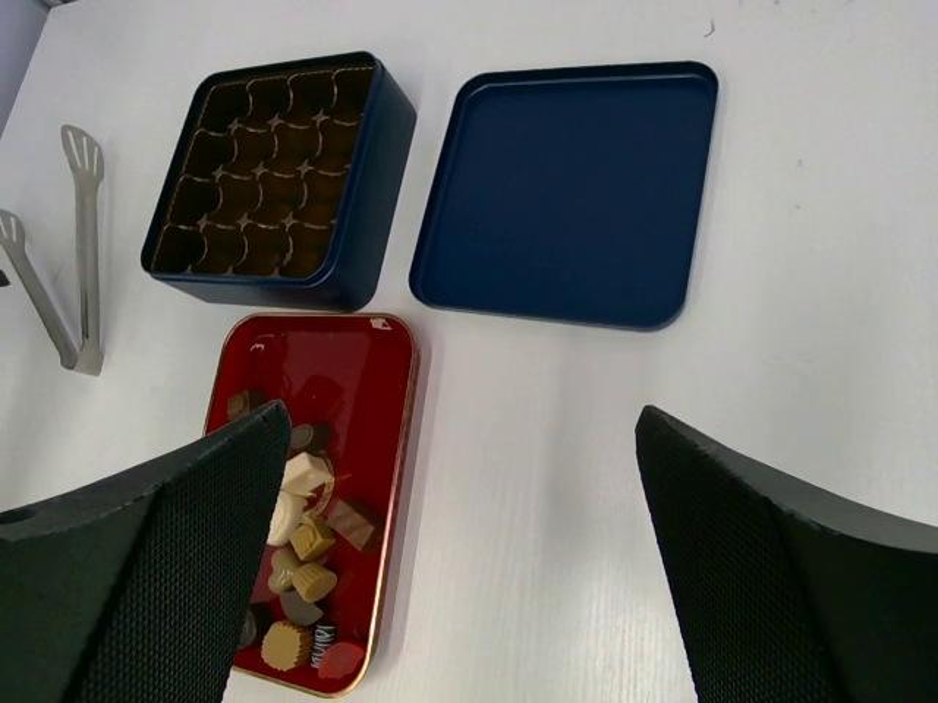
Question: Which way do you tap the lid at (x=564, y=191), left or right in this view, to open the gap between it and the chocolate at (x=301, y=542)?
Answer: Right

Question: Could a small rightward step, from the camera's view, help line the gripper up with the chocolate at (x=301, y=542)?
Answer: No

